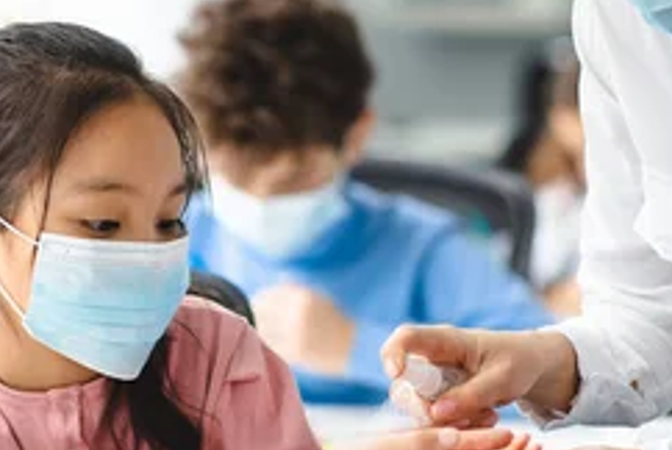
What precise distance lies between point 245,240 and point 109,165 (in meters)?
1.29

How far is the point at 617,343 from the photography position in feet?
6.55

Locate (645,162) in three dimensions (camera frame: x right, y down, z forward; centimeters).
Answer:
(26, -5, 195)

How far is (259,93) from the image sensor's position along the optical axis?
301cm

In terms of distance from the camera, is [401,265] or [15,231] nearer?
[15,231]

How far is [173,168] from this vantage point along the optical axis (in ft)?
5.74

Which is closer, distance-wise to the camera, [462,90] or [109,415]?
[109,415]

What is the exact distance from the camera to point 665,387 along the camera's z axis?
2.01m

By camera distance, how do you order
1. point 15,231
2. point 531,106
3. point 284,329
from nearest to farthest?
point 15,231 → point 284,329 → point 531,106

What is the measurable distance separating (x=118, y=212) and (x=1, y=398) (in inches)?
6.5

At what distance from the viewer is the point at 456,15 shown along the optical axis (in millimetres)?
7828

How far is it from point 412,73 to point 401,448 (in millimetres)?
6507

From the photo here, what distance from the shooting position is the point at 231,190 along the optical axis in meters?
3.02

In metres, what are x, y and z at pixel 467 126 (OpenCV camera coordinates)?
(0.43, -0.32, 7.68)

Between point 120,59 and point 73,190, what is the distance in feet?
0.39

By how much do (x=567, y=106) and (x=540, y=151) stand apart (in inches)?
26.3

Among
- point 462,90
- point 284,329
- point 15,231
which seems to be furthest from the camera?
point 462,90

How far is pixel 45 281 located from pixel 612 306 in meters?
0.55

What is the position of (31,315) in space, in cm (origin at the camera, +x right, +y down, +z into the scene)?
(-23, 7, 175)

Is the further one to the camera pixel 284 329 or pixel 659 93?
pixel 284 329

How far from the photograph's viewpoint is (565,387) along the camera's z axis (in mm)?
1948

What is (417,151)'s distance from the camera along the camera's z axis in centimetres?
683

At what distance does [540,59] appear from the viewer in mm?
7007
